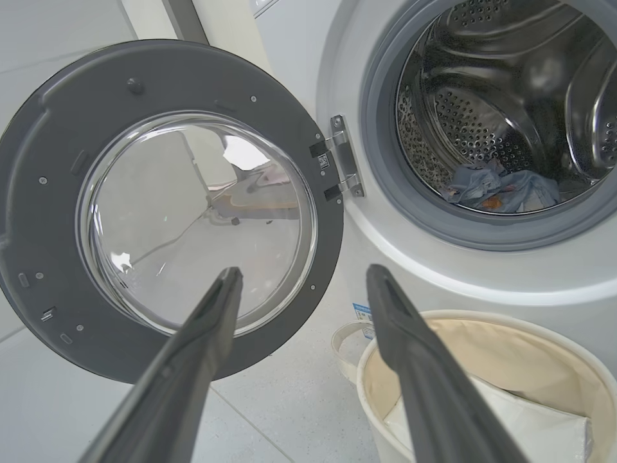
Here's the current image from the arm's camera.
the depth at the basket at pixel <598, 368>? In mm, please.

About 352 mm

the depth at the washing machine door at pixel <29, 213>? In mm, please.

About 320 mm

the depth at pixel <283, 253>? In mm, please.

About 487 mm

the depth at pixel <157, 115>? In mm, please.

About 370 mm

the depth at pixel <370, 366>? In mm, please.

About 473 mm

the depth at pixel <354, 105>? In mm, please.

About 480 mm

